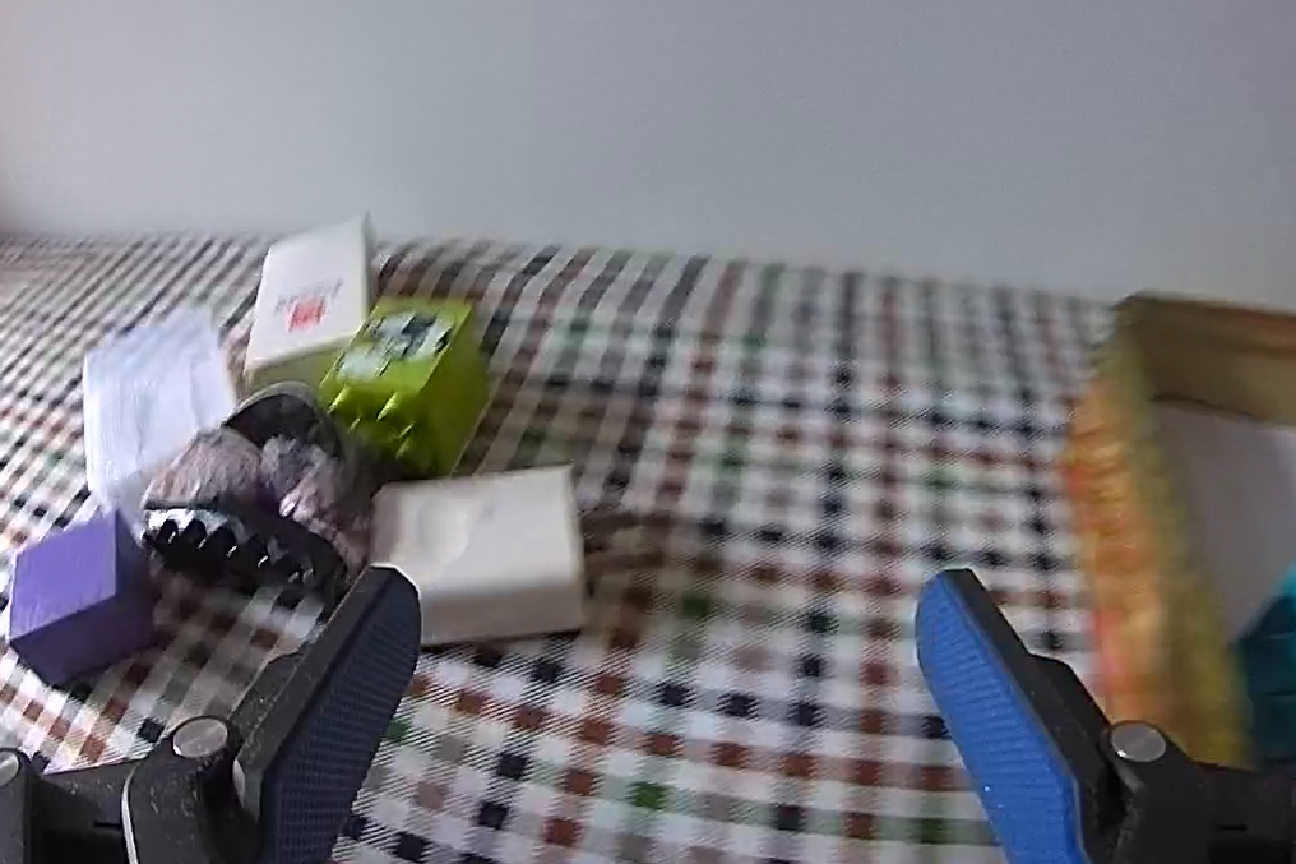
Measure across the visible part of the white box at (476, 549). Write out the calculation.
Physical span: about 3.9 cm
Endpoints: (468, 476), (487, 643)
Span in pixels = sqrt((487 - 468)^2 + (643 - 476)^2) = 168 px
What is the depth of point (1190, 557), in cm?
11.6
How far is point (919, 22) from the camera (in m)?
0.222
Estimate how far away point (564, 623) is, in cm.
16.8
